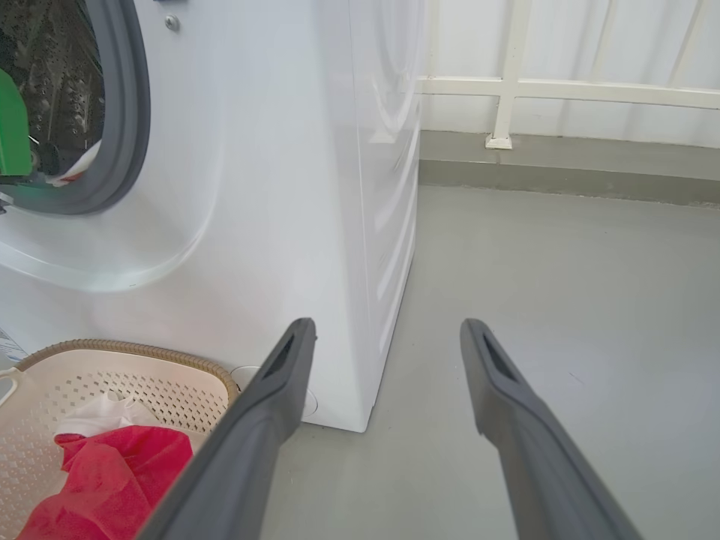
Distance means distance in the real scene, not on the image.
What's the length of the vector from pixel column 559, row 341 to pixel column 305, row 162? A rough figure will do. Roughly 21 inches
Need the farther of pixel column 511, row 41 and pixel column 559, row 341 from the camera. Pixel column 511, row 41
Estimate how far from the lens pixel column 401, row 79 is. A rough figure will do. Roughly 17 inches
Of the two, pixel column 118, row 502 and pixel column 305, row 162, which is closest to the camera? Pixel column 305, row 162
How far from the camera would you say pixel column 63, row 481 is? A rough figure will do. Roughly 17 inches
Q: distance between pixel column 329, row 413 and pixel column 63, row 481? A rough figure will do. Roughly 14 inches
